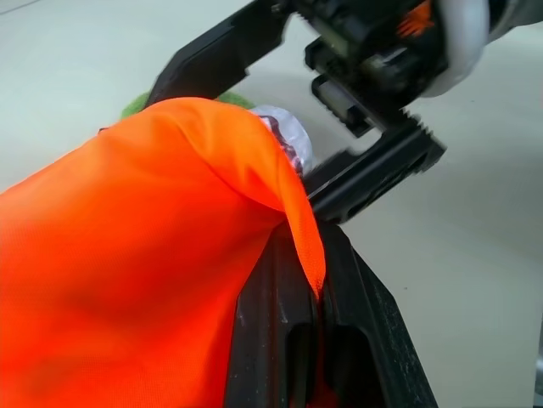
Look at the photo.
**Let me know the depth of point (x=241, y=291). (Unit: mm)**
Approx. 66 mm.

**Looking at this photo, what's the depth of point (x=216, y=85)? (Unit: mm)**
Approx. 144 mm.

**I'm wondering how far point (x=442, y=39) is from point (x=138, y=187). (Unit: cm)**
Approx. 10.3 cm.

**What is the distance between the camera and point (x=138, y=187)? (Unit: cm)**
Approx. 8.9 cm.

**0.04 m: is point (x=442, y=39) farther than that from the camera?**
Yep.

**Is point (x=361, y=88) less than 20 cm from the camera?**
Yep.

